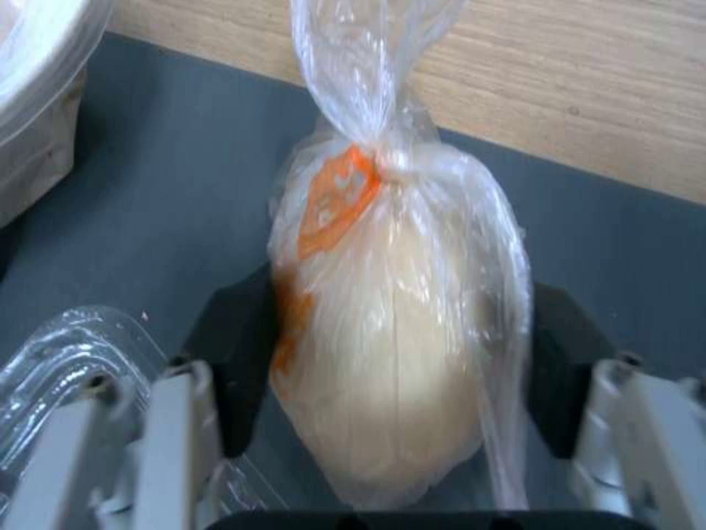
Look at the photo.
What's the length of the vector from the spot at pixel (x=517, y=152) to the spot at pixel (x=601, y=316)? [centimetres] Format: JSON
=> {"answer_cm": 6.8}
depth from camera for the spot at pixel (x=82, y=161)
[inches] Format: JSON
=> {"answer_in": 6.8}
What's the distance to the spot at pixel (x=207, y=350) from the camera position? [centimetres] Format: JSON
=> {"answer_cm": 8.2}
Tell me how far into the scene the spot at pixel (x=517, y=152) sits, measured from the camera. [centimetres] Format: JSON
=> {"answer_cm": 17.6}
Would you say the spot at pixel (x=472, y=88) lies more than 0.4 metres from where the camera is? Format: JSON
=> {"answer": false}
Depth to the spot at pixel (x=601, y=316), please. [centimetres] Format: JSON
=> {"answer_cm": 15.0}
